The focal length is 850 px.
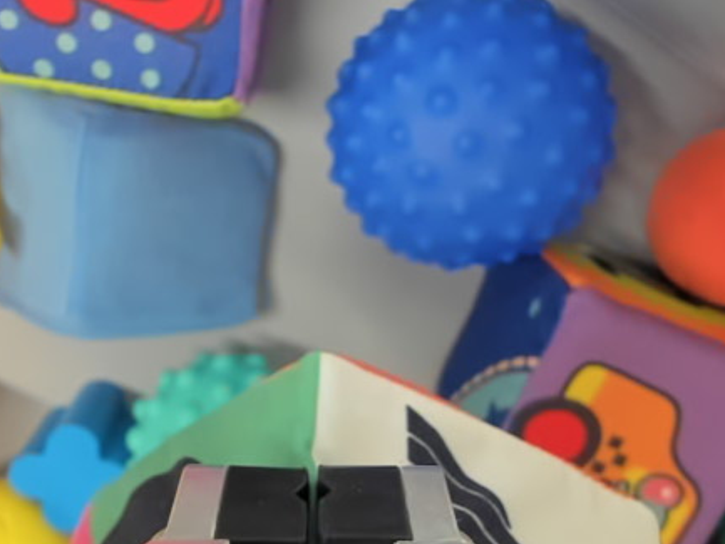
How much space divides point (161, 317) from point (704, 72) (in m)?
0.20

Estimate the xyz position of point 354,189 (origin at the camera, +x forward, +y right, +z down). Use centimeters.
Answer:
(25.1, -0.3, -2.4)

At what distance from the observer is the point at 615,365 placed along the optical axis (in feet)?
0.81

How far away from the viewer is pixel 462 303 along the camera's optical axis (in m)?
0.32

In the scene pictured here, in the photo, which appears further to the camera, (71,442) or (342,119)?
(71,442)

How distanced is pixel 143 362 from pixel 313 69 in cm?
13.1

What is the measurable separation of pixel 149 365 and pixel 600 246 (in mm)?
176

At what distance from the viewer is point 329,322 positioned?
32.4cm

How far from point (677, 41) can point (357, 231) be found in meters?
0.12

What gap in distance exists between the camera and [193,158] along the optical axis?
0.28 meters

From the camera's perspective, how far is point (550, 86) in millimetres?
225

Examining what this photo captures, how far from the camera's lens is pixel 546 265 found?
0.26m

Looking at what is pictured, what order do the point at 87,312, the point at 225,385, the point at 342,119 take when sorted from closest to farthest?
the point at 342,119 → the point at 87,312 → the point at 225,385

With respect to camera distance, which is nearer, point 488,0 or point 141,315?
point 488,0

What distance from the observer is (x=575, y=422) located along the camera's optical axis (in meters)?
0.25

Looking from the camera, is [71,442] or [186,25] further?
[71,442]

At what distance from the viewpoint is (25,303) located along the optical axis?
28.2 centimetres

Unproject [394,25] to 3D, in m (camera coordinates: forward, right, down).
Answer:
(0.229, 0.008, -0.066)

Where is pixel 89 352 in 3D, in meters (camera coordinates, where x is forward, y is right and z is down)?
(0.327, -0.106, 0.031)

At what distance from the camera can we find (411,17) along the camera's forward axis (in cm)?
22.7

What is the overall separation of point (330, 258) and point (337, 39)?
7.9 centimetres

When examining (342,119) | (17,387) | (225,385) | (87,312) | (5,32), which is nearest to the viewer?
(5,32)

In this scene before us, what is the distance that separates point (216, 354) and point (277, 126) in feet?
0.30
